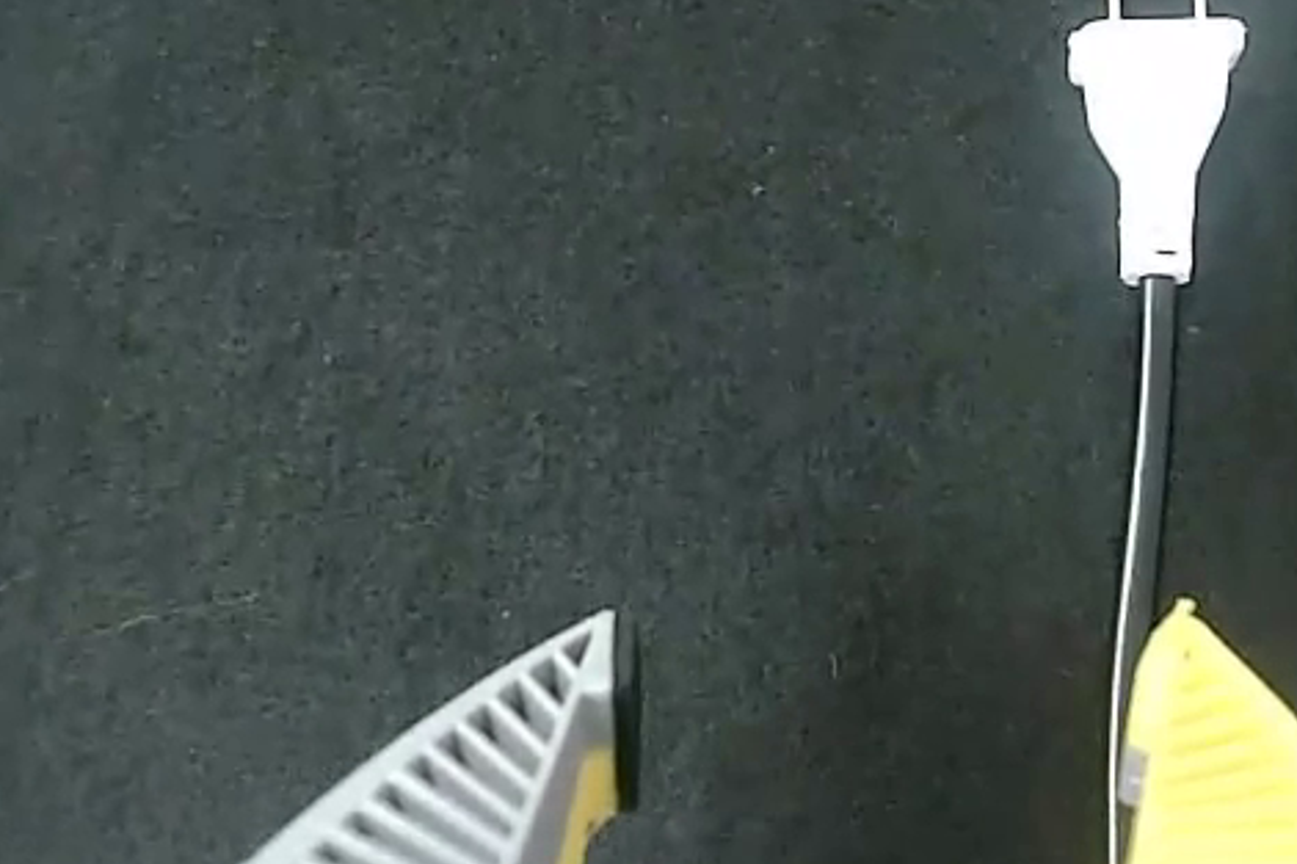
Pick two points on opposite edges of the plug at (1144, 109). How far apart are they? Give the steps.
Actual size ≈ 2.0 cm
Opposite edges: (1082, 95), (1216, 126)
Size in pixels = sqrt((1216 - 1082)^2 + (126 - 95)^2) = 138 px
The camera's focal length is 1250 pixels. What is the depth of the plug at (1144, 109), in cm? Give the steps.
Distance from the camera = focal length * actual size / size in pixels = 1250 * 2.0 / 138 = 18.1 cm
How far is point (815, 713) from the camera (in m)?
0.170
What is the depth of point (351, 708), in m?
0.174
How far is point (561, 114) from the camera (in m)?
0.200
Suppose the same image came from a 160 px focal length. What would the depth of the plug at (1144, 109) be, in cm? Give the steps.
Distance from the camera = focal length * actual size / size in pixels = 160 * 2.0 / 138 = 2.3 cm
